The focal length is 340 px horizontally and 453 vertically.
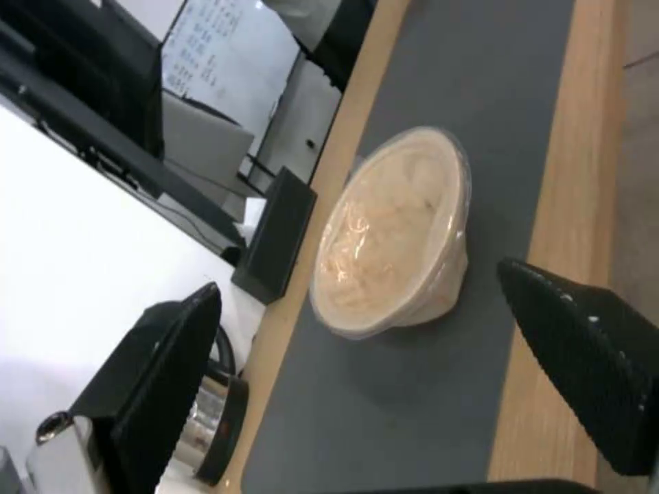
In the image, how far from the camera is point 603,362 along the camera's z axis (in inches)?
2.92

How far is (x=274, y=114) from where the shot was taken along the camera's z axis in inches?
113.04

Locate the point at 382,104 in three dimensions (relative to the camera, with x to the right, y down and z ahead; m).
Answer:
(0.099, -0.207, 0.616)

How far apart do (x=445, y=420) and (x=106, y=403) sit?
0.216 metres

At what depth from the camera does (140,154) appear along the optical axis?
2.623ft

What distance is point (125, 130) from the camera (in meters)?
0.860

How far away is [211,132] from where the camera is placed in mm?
1693

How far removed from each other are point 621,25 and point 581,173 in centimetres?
11.0

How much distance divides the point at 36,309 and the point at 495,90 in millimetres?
773

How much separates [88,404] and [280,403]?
44.1cm

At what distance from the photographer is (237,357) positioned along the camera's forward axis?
2.430 feet

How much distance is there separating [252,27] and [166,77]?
2.564 feet

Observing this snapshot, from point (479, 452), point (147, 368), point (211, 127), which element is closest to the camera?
point (147, 368)

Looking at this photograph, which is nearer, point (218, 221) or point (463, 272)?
point (463, 272)

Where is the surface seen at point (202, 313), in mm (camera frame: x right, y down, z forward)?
(-40, 14, 103)

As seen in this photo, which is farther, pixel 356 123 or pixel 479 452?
pixel 356 123

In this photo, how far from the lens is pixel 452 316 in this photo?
265mm

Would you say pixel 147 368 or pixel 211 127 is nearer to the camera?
pixel 147 368

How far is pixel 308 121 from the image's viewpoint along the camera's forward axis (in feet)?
10.981

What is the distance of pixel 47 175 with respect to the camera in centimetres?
61.5

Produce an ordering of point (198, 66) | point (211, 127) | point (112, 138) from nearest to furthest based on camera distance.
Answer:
point (112, 138), point (211, 127), point (198, 66)

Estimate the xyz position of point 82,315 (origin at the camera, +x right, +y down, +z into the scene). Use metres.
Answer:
(-0.469, 0.089, 0.622)

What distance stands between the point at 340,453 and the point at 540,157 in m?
0.260
